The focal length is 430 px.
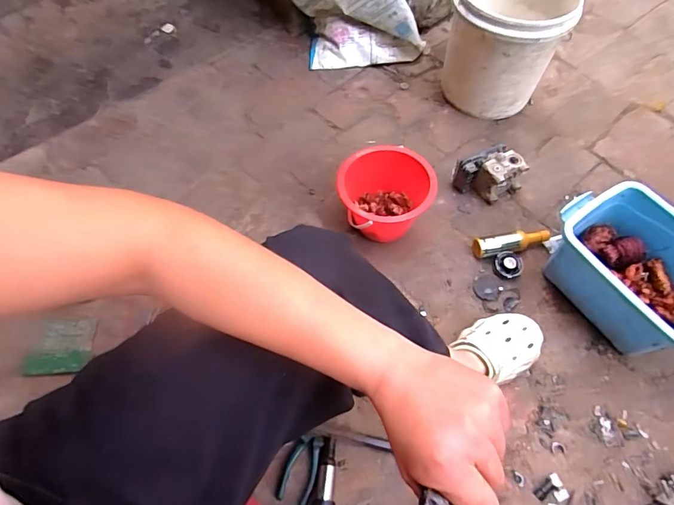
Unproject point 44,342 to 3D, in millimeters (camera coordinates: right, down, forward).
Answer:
(-553, 171, 817)

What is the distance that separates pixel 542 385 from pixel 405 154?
48.9 cm

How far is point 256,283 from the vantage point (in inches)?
12.51

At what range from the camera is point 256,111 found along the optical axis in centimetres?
110.4

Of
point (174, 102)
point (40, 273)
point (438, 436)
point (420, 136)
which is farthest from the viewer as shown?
point (174, 102)

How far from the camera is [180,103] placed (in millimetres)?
1143

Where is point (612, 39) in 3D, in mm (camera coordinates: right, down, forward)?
(726, -561, 1137)

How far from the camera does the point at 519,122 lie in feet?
3.351

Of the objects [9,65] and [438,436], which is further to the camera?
[9,65]

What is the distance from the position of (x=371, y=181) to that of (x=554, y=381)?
0.497m

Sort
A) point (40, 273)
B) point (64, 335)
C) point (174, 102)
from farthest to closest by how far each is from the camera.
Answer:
point (174, 102) → point (64, 335) → point (40, 273)

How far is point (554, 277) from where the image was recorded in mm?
812

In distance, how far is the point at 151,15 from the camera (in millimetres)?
1279

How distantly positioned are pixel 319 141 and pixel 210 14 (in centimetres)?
58.5

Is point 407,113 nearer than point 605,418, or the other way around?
point 605,418

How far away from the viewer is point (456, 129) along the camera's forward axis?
40.68 inches

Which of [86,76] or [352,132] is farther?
[86,76]

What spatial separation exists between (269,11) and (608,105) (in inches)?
36.53

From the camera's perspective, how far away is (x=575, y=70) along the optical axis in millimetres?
1103

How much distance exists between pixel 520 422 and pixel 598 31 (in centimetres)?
105.0

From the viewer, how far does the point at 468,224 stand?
906 mm

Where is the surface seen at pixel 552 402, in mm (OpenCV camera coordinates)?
(367, 255, 736)

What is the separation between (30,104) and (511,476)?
4.568 ft
